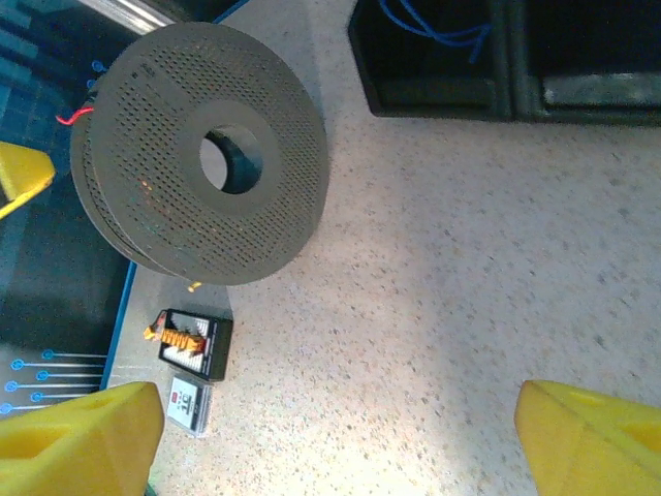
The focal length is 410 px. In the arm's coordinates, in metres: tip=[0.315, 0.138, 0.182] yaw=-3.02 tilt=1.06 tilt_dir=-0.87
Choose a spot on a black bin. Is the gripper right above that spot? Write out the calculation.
Black bin: at (416, 76)
Going straight down, the gripper lands at: (567, 401)
Gap right in the picture ≈ -0.039 m
Gap up in the picture ≈ 0.205 m
Picture right, in the arm's axes = (cos(yaw), sin(yaw)) = (cos(-3.02), sin(-3.02)) = (-0.993, -0.121)
Picture up, in the arm's axes = (-sin(yaw), cos(yaw)) = (0.121, -0.993)
Move = gap right × picture right + gap up × picture up = -0.039 × (-0.993, -0.121) + 0.205 × (0.121, -0.993) = (0.064, -0.199) m
Goal = tip + move = (0.315, 0.138) + (0.064, -0.199) = (0.379, -0.061) m
Length of the move = √(0.064² + (-0.199)²) = 0.209 m
Lined up (within 0.02 m)? 0.209 ≥ 0.02, so no
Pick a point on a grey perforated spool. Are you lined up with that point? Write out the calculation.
Grey perforated spool: at (191, 80)
Going straight down, the gripper lands at: (567, 401)
Gap right in the picture ≈ -0.163 m
Gap up in the picture ≈ 0.218 m
Picture right, in the arm's axes = (cos(yaw), sin(yaw)) = (cos(-3.02), sin(-3.02)) = (-0.993, -0.121)
Picture up, in the arm's axes = (-sin(yaw), cos(yaw)) = (0.121, -0.993)
Move = gap right × picture right + gap up × picture up = -0.163 × (-0.993, -0.121) + 0.218 × (0.121, -0.993) = (0.188, -0.197) m
Goal = tip + move = (0.315, 0.138) + (0.188, -0.197) = (0.503, -0.059) m
Length of the move = √(0.188² + (-0.197)²) = 0.272 m
Lined up (within 0.02 m)? 0.272 ≥ 0.02, so no
